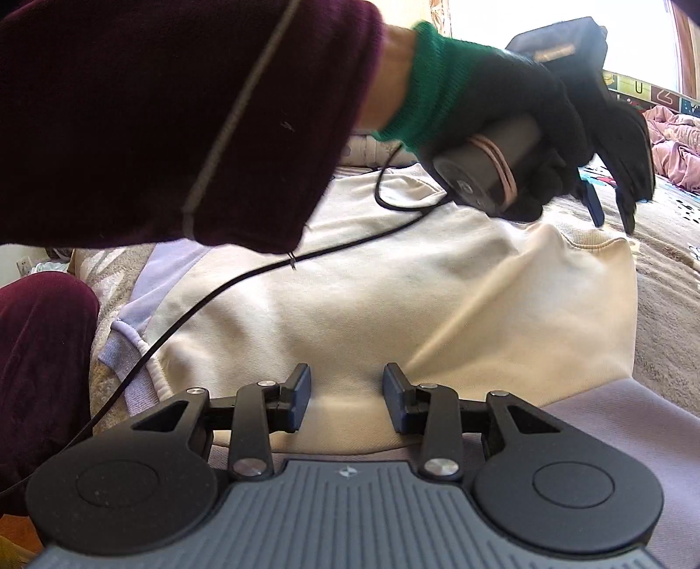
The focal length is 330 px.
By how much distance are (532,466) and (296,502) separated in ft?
0.151

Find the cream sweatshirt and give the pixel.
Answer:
(416,298)

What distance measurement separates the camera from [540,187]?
0.139m

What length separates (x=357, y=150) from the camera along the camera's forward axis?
1.971 feet

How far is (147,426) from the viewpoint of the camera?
0.068 meters

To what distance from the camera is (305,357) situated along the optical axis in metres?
0.156

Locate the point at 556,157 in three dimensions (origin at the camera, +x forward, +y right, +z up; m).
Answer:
(0.134, 0.111, 0.073)

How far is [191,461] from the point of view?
5.4cm

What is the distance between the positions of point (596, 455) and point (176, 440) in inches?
3.66

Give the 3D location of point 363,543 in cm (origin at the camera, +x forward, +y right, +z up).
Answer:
(3.9, 0.3, -3.7)

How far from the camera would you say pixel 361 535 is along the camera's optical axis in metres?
0.041

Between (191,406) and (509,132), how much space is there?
0.540 ft

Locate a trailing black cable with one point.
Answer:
[242,277]

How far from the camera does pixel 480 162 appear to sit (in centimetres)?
12.9

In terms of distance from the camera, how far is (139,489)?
1.68 inches

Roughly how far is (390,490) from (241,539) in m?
0.027
